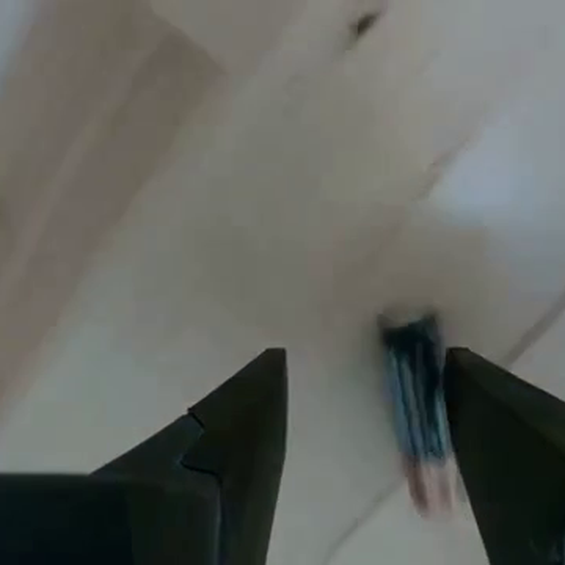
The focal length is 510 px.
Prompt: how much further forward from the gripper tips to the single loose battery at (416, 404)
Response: 0.9 centimeters

